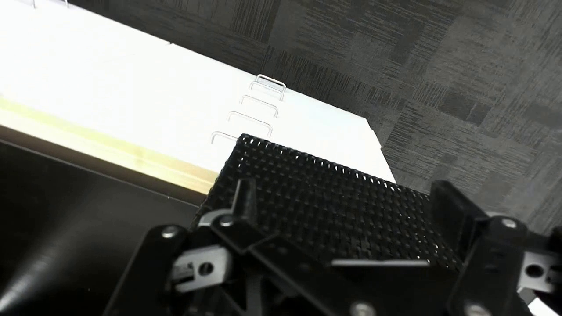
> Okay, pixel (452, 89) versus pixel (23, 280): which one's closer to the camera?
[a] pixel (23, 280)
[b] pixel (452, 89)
a
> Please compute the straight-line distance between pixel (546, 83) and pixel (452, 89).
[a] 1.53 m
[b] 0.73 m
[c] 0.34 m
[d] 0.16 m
c
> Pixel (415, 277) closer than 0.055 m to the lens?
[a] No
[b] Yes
a
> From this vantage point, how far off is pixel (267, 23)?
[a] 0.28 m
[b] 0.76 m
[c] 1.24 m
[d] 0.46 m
c
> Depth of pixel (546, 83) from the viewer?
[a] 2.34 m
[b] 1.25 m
b
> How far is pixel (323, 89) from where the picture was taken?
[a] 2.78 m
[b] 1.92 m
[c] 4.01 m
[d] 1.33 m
d
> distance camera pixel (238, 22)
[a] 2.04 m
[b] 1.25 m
b
